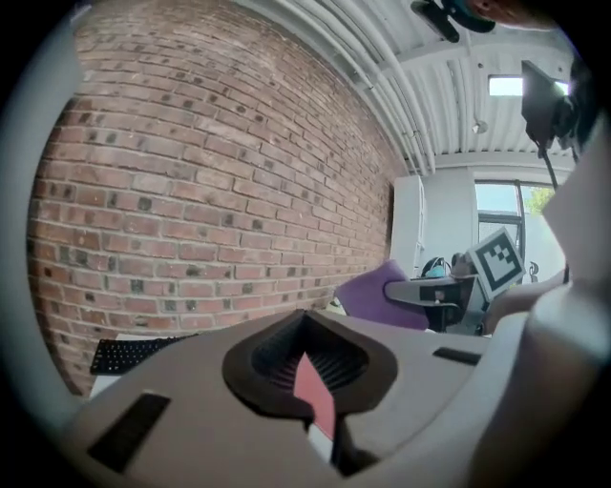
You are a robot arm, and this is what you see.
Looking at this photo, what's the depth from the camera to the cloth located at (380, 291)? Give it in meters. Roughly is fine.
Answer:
roughly 0.20 meters
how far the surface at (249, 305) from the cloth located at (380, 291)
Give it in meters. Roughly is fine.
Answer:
roughly 0.47 meters
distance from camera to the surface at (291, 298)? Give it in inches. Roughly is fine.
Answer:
roughly 25 inches
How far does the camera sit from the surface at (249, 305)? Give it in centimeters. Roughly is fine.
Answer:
roughly 50 centimeters
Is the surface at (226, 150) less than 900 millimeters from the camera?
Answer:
yes
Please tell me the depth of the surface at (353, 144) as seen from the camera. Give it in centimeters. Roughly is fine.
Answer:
roughly 88 centimeters
